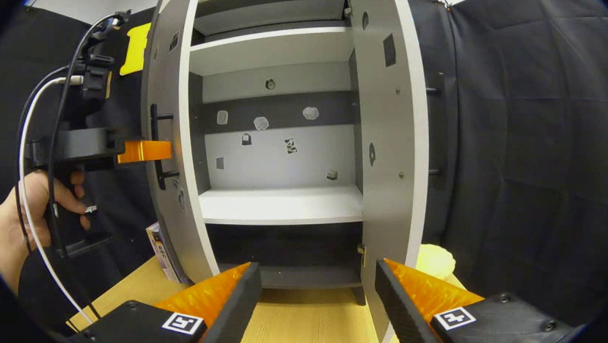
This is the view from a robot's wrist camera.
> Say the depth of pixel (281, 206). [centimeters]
57.4 cm
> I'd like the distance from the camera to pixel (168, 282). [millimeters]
617 mm
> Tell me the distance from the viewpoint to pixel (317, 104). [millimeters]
700 mm
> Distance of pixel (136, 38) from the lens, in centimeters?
67.7 cm
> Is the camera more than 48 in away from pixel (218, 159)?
No
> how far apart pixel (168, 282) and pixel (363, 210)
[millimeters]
693 mm
